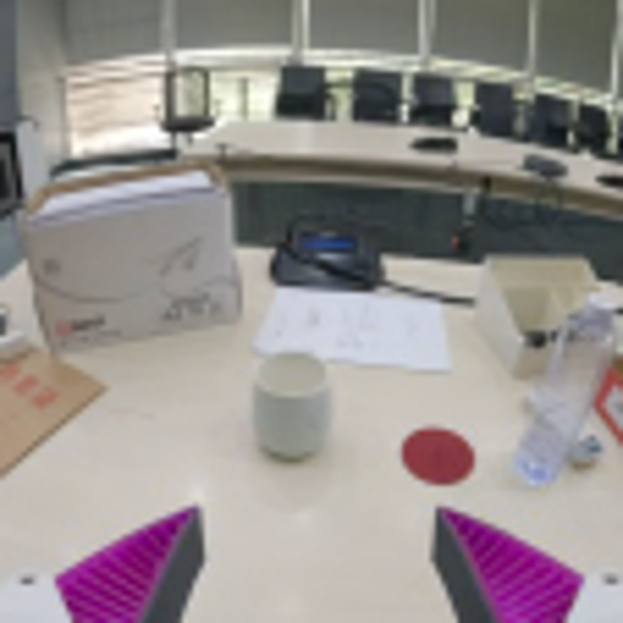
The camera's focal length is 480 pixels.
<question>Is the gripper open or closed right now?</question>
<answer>The gripper is open, with its two fingers spread apart.</answer>
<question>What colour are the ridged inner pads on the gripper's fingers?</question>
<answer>Bright magenta purple</answer>
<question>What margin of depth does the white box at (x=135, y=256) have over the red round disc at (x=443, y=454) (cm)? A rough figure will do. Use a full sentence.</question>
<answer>The range offset of the white box at (x=135, y=256) beyond the red round disc at (x=443, y=454) is 11 cm.</answer>
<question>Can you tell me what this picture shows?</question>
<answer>A gripper faces a light-coloured table holding a pale cup, a flat red disc, a clear bottle, papers and boxes, in a meeting room with a row of dark chairs in the background.</answer>
